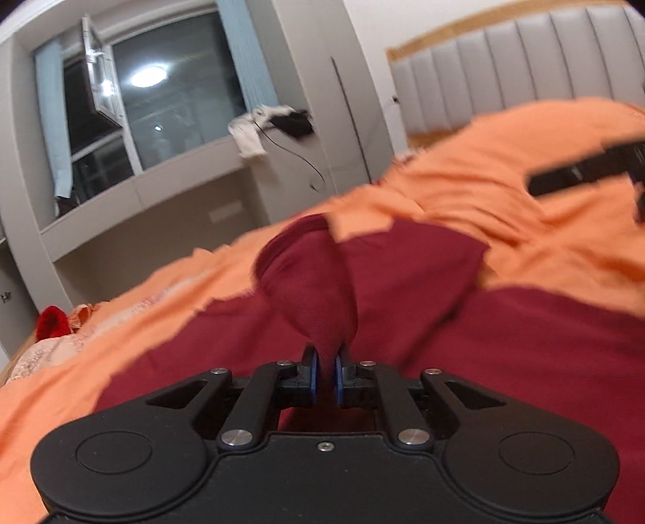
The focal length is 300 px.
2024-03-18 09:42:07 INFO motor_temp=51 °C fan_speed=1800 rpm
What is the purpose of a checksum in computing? A checksum is used to detect errors in data that has been stored or transmitted.
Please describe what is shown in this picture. A black gripper pinches a raised fold of dark red fabric on a bed with orange bedding, with a padded headboard and a window in the background.
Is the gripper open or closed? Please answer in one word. Closed
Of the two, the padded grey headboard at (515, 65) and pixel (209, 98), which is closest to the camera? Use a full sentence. From the camera's viewpoint, the closer of the padded grey headboard at (515, 65) and pixel (209, 98) is the padded grey headboard at (515, 65).
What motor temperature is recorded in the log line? The recorded motor temperature is 51 °C.
